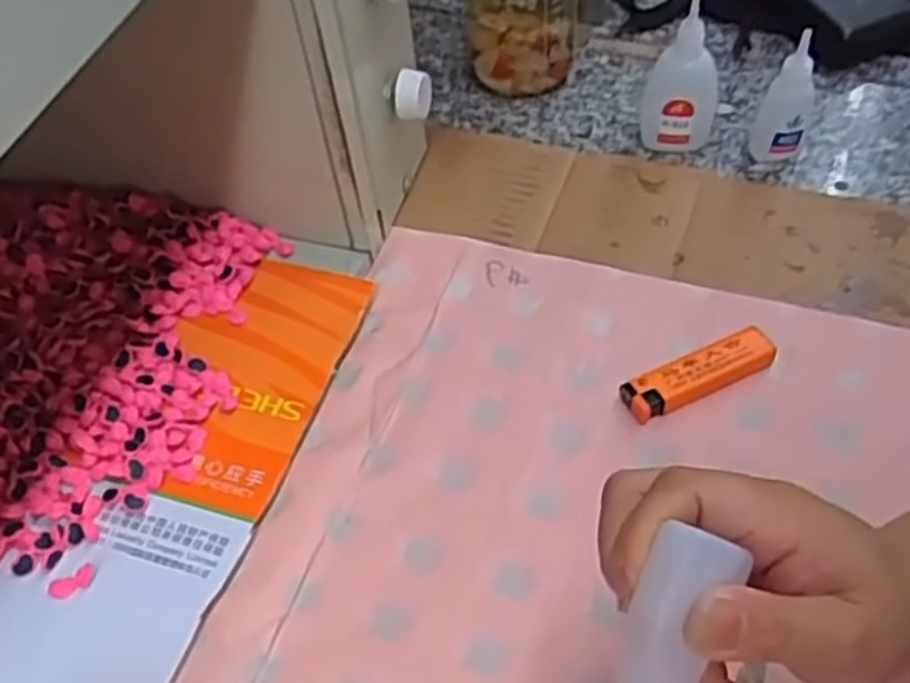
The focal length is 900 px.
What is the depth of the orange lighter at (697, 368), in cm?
46.6
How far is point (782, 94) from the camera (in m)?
0.53
